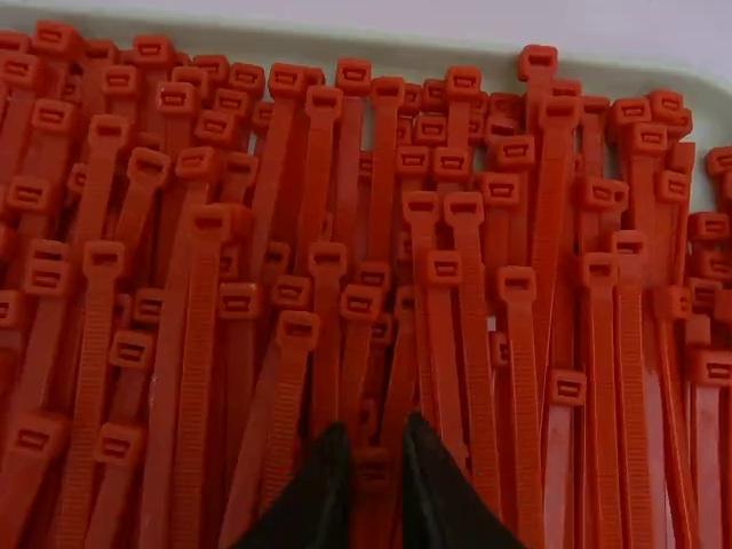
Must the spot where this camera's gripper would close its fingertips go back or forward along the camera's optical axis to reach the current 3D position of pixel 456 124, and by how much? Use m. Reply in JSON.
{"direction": "forward", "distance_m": 0.022}

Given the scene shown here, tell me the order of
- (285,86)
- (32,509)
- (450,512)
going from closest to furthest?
(450,512)
(32,509)
(285,86)

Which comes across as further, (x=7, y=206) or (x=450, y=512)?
(x=7, y=206)

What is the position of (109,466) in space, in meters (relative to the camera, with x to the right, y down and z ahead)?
(-0.055, 0.039, 0.091)

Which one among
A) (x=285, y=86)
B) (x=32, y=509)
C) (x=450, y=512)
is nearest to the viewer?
(x=450, y=512)

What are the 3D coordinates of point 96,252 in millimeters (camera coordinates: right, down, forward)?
(-62, -6, 98)

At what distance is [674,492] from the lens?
0.103 meters

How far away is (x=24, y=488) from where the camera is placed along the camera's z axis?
0.090 metres

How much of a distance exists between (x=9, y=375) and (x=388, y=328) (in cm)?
8.2

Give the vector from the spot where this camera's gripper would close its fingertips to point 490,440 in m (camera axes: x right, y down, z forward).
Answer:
(0.024, 0.001, 0.002)

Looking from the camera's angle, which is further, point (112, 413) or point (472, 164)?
point (472, 164)

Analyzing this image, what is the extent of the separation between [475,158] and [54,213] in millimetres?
107

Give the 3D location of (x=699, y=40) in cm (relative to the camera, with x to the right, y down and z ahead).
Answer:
(10.5, -7.7, 14.4)

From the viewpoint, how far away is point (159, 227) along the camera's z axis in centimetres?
10.7

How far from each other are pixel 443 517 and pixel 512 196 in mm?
72

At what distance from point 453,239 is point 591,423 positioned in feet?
0.175

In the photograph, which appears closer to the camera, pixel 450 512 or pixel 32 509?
pixel 450 512

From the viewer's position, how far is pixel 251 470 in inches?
3.65

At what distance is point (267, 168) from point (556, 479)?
0.100 m

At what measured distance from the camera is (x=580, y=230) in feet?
0.369

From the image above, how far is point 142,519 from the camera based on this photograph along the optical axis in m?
0.089

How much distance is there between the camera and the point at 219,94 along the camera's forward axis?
11.7 centimetres

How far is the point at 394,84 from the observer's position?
0.118 meters

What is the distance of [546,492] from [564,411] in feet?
0.061

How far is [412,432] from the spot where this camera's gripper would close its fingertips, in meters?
0.013

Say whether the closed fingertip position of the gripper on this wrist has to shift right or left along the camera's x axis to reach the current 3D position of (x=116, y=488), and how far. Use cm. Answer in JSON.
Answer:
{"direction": "left", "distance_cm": 5.4}

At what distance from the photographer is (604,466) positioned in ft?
0.334
